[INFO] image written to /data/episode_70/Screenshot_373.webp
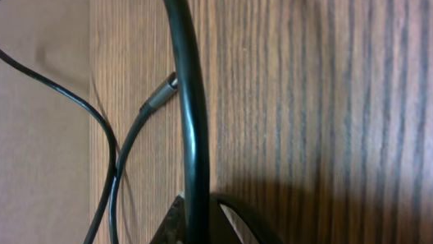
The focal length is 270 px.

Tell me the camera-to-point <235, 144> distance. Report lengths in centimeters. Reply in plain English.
It's about 11.2 cm away.

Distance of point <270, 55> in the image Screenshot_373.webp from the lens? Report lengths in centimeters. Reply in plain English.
Roughly 9.8 cm.

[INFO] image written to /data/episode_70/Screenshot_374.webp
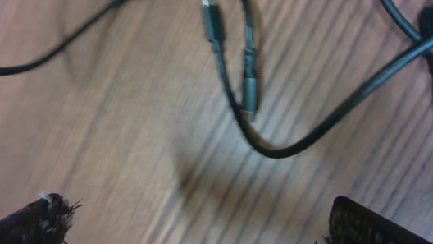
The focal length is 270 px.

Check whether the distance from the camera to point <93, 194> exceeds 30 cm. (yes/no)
No

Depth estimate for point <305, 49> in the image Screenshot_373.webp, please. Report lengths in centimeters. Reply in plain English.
Close to 8.8 cm.

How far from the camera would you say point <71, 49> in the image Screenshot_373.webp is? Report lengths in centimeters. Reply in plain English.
Its depth is about 22.7 cm.

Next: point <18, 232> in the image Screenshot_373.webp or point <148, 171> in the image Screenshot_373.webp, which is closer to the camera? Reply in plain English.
I'd say point <148, 171> in the image Screenshot_373.webp.

